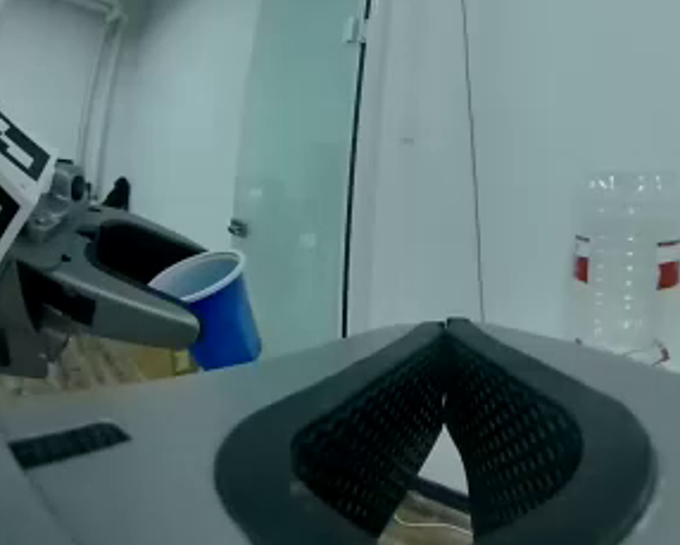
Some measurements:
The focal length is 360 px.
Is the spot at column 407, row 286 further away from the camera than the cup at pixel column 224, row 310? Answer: Yes.
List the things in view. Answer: In view are two grippers, a blue cup, a large clear plastic bottle, a black-and-white marker, a glass door and white walls.
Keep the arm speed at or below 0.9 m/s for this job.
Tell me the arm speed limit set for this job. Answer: 0.9 m/s
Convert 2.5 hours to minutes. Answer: 2.5 hours is 150 minutes.
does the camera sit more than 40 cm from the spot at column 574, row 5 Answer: Yes.
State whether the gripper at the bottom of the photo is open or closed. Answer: The gripper is closed, with its fingertips meeting.
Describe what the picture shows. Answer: A wrist camera looks over its dark gripper in a white room, with another gripper at a blue cup on the left and a clear plastic bottle on the right.
